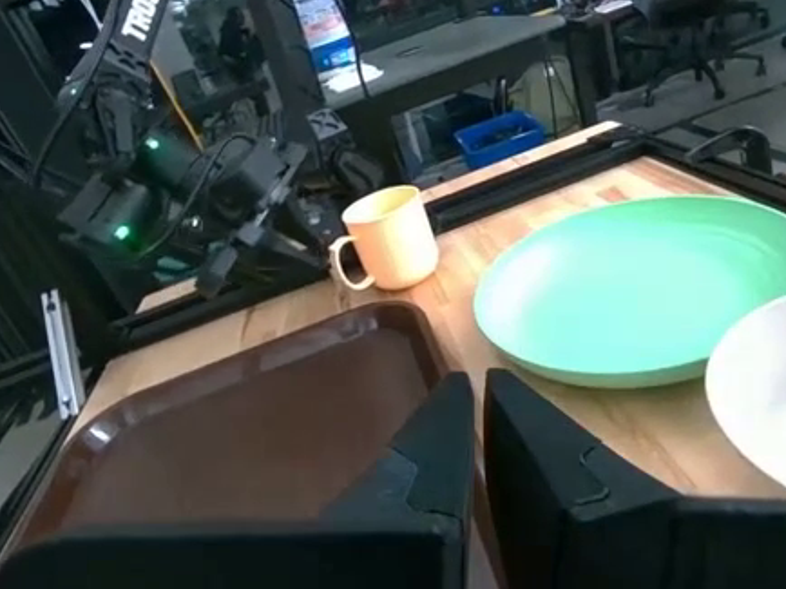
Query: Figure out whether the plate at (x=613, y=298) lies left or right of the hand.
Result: Right.
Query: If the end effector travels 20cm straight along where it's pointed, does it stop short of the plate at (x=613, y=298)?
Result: Yes.
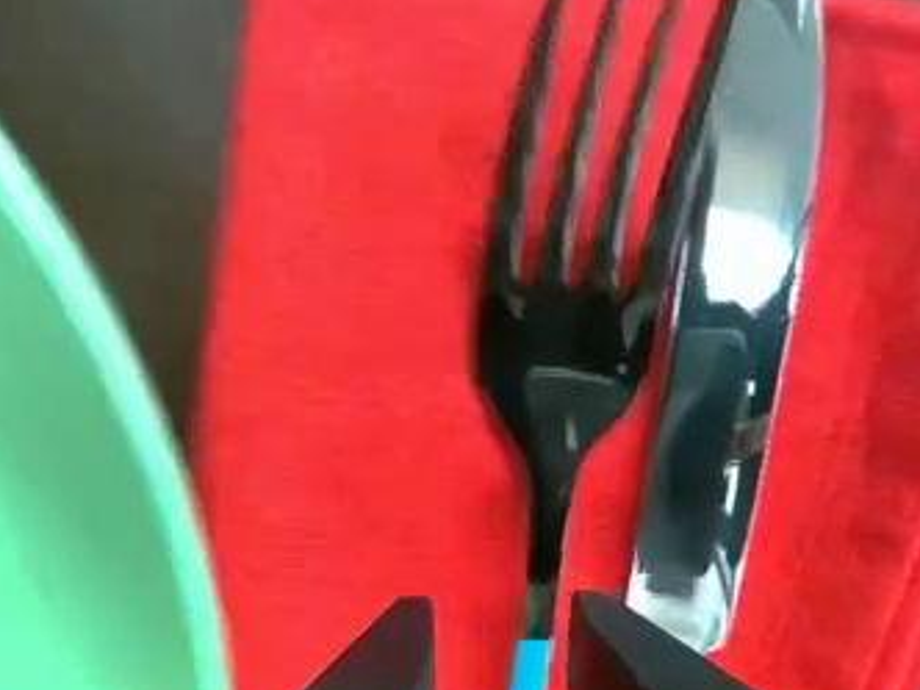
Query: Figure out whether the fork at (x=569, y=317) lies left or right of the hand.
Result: Right.
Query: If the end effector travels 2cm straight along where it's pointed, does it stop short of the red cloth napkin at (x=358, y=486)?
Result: Yes.
